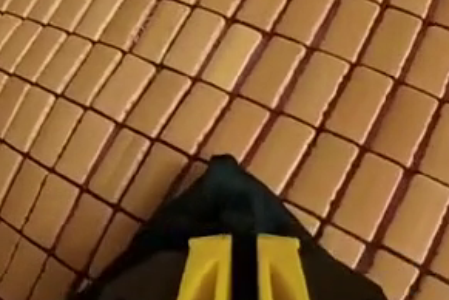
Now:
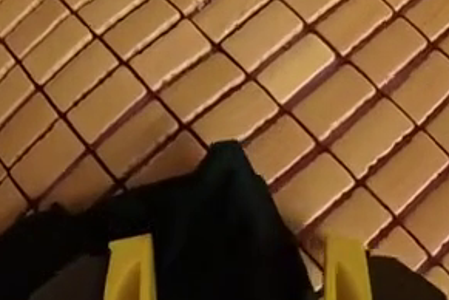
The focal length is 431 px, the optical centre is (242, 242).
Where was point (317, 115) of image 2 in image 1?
[262, 88]
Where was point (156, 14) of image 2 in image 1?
[102, 59]
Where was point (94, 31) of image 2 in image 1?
[56, 92]
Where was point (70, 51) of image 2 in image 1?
[41, 116]
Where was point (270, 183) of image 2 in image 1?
[241, 160]
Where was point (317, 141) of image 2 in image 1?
[270, 110]
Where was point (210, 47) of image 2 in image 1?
[155, 68]
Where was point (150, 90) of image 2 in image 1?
[116, 121]
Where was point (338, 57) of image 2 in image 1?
[264, 34]
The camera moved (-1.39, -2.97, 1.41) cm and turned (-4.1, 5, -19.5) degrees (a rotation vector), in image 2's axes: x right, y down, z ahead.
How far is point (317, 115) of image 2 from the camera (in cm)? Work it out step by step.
In image 1: (262, 88)
Lens distortion: too large to triangulate
Estimated depth ≈ 19.2 cm
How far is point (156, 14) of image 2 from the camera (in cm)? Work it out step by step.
In image 1: (102, 59)
Lens distortion: too large to triangulate
Estimated depth ≈ 20.5 cm
